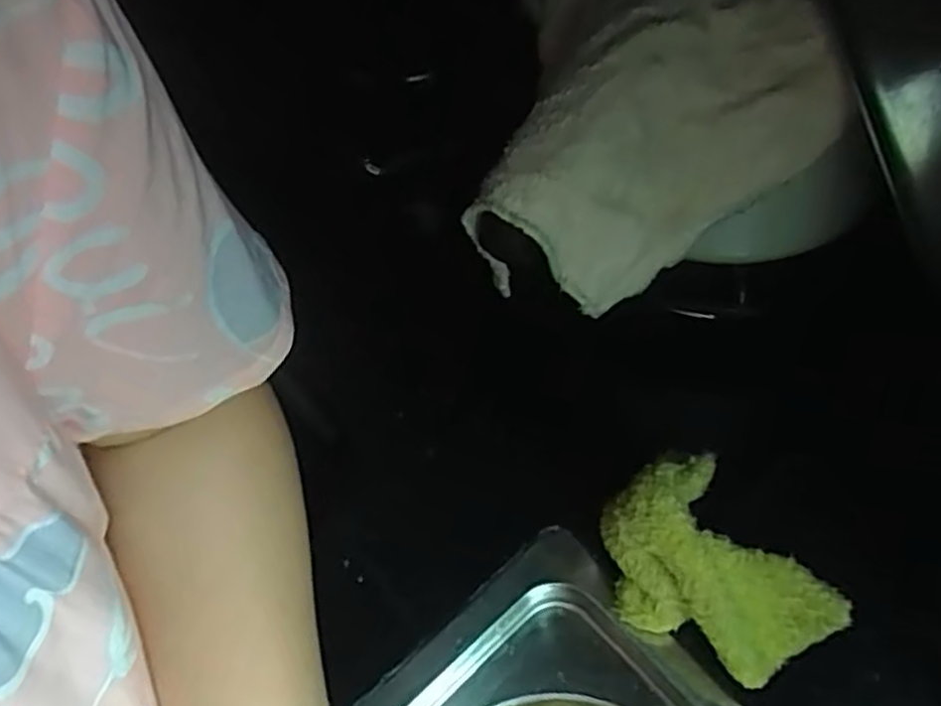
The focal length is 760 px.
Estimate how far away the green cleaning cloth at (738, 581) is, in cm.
42.1
